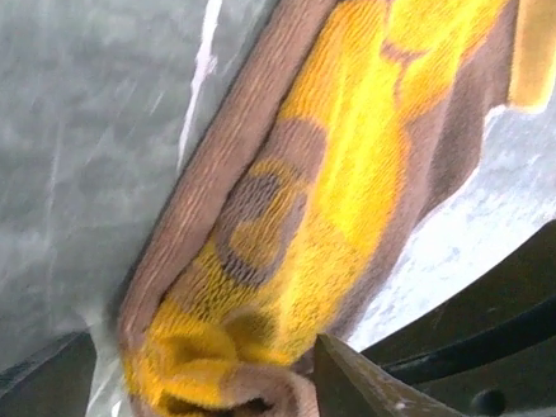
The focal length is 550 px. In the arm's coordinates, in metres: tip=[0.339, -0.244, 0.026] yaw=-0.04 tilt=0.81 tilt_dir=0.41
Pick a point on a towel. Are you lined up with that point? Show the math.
Towel: at (396, 50)
Going straight down, the gripper lands at: (190, 333)
Error right in the image ≈ 0.076 m
Error up in the image ≈ 0.065 m
Image right, in the arm's axes = (cos(yaw), sin(yaw)) = (cos(-0.04), sin(-0.04)) = (0.999, -0.040)
Image up, in the arm's axes = (-sin(yaw), cos(yaw)) = (0.040, 0.999)
Move = error right × image right + error up × image up = 0.076 × (0.999, -0.040) + 0.065 × (0.040, 0.999) = (0.079, 0.062) m
New position = tip + move = (0.339, -0.244) + (0.079, 0.062) = (0.418, -0.182) m
Length of the move = √(0.079² + 0.062²) = 0.100 m
Lined up (within 0.02 m)? 0.100 ≥ 0.02, so no
